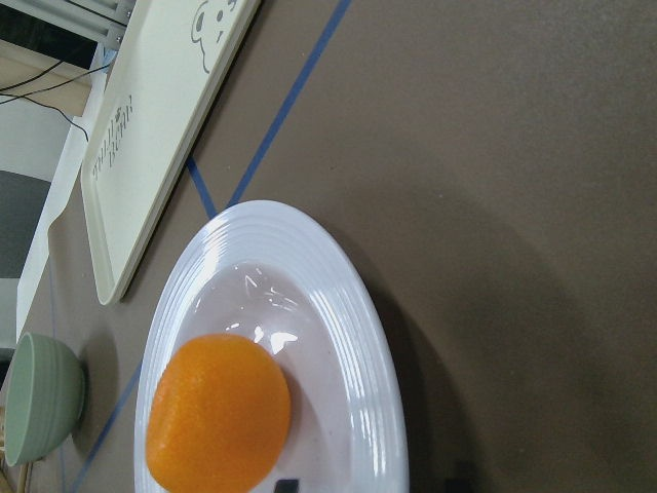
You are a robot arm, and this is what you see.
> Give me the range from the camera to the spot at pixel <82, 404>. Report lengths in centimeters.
50.0 centimeters.
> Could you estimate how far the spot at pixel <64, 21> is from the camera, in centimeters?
53.0 centimeters.
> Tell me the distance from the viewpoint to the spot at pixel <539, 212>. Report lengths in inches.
6.3 inches.
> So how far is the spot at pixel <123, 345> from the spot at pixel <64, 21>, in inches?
14.7 inches.
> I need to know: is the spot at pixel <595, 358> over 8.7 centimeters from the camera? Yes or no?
Yes.
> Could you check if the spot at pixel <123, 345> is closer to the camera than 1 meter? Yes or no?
Yes.
